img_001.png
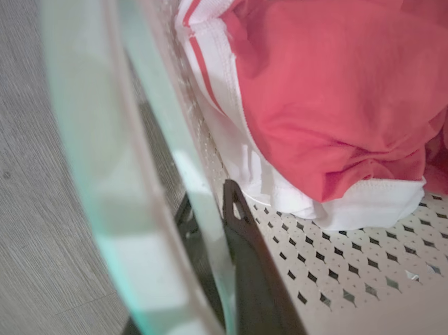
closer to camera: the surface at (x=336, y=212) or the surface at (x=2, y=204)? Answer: the surface at (x=336, y=212)
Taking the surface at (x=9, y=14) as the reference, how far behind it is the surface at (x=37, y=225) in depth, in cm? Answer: 7.4 centimetres
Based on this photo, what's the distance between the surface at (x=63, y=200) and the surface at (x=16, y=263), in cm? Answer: 13.2 centimetres
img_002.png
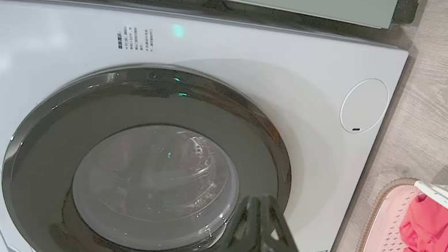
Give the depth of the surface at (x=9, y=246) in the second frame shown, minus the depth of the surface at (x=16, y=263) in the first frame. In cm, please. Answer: 17.4 centimetres
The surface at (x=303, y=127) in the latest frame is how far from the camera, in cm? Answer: 53.6 centimetres
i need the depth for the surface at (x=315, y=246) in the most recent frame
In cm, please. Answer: 70.7 centimetres
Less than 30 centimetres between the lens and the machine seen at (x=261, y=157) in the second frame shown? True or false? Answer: false
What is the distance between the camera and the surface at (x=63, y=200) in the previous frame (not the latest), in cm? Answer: 35.5 centimetres
